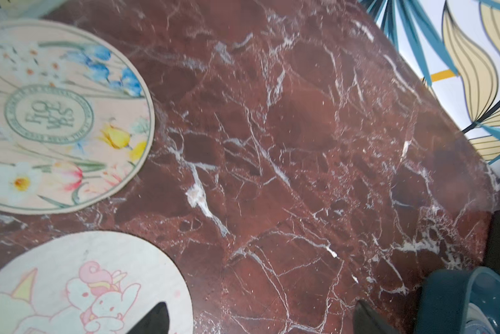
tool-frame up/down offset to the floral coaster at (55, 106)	Up: 62 mm.
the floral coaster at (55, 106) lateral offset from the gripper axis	Left: 198 mm.
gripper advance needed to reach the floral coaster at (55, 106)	155 mm.
